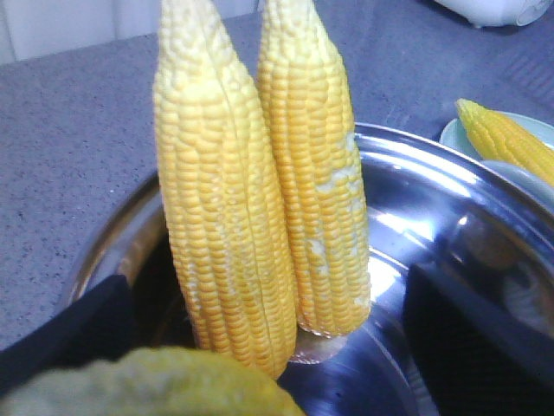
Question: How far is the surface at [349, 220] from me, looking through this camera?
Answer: 19.6 centimeters

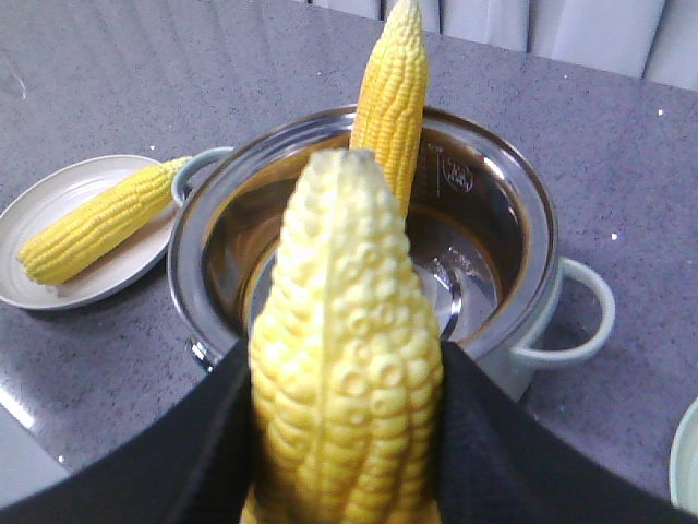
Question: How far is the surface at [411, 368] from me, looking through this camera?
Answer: 9.7 centimeters

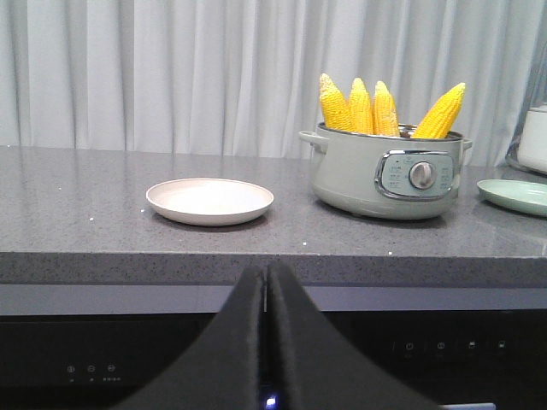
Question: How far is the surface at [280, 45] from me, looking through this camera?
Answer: 106.8 centimeters

